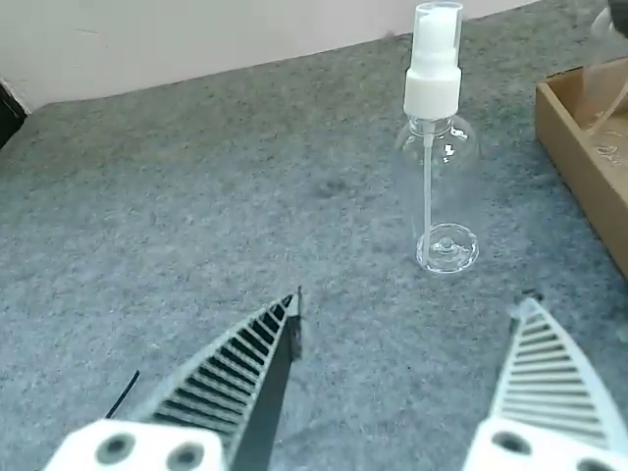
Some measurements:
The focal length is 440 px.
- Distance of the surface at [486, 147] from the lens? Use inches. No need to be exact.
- about 12in
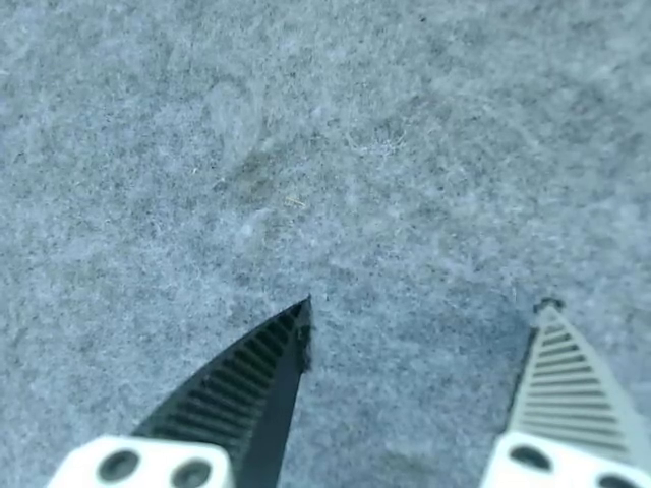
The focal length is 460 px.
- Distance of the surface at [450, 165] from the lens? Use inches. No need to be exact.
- about 5in
